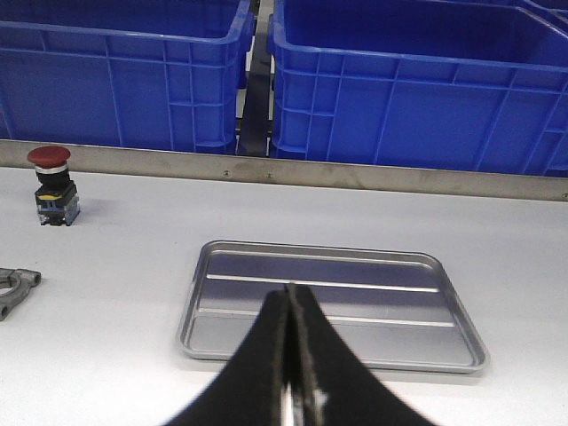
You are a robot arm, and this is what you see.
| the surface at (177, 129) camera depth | 21.9 inches. |
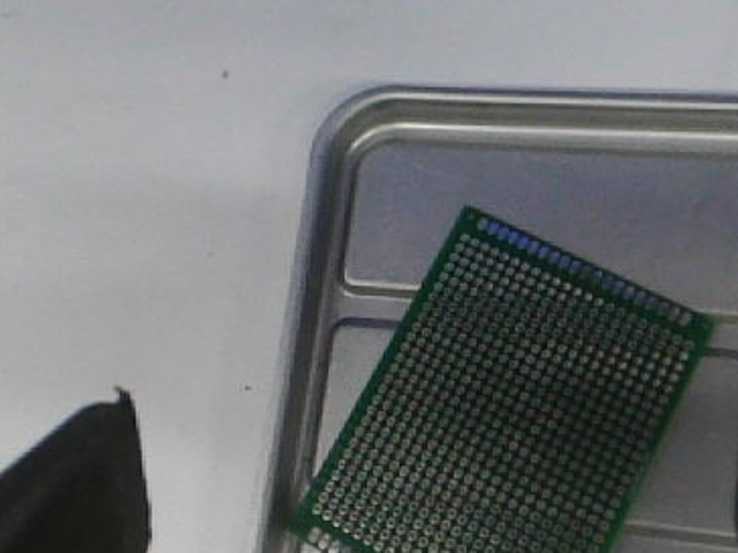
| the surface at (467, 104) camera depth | 9.1 inches. |
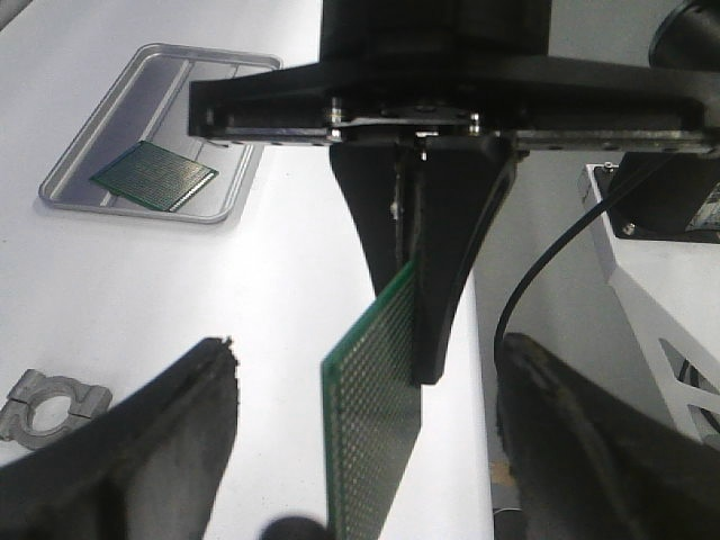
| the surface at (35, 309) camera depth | 14.1 inches. |
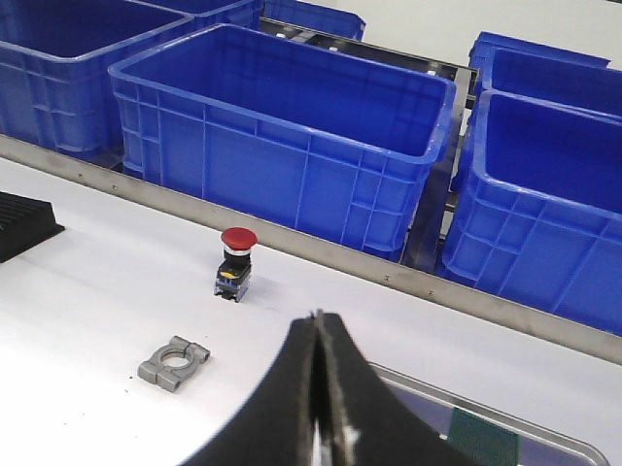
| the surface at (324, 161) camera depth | 22.5 inches. |
